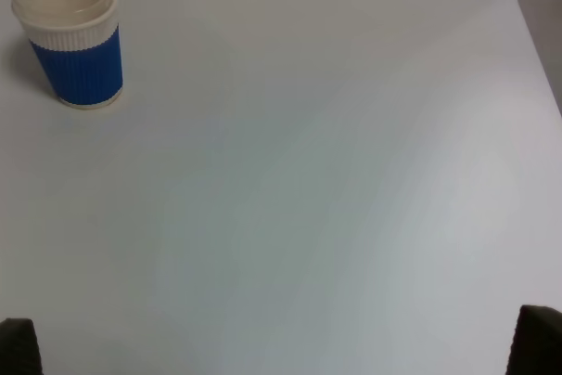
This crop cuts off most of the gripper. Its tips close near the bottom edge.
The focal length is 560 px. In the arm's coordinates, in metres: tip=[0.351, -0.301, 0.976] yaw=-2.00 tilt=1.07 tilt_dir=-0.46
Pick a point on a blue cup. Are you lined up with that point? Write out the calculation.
Blue cup: pixel (71, 51)
Where the gripper would land if lowered straight down: below the image
Error right in the image ≈ -0.136 m
Error up in the image ≈ 0.311 m
Image right, in the arm's axes = (cos(yaw), sin(yaw)) = (cos(-2.00), sin(-2.00)) = (-0.416, -0.909)
Image up, in the arm's axes = (-sin(yaw), cos(yaw)) = (0.909, -0.416)
Move = error right × image right + error up × image up = -0.136 × (-0.416, -0.909) + 0.311 × (0.909, -0.416) = (0.339, -0.006) m
New position = tip + move = (0.351, -0.301) + (0.339, -0.006) = (0.690, -0.307) m
Distance to move = √(0.339² + (-0.006)²) = 0.339 m
Lined up (within 0.02 m)? 0.339 ≥ 0.02, so no
